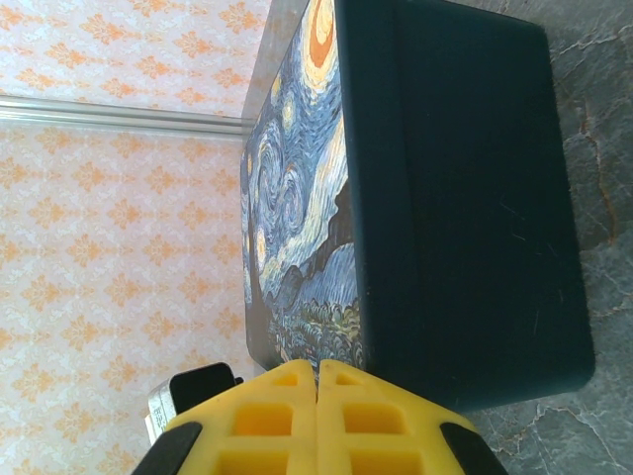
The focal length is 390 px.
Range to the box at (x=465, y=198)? 104mm
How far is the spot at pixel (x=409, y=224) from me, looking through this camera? 97mm
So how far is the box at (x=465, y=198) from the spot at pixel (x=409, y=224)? 19mm
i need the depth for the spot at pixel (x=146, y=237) 727mm
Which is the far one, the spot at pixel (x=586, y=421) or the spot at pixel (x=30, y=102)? the spot at pixel (x=30, y=102)
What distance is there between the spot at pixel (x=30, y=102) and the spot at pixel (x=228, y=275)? 471mm
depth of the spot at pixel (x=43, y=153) 702mm
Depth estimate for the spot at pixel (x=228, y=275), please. 757mm
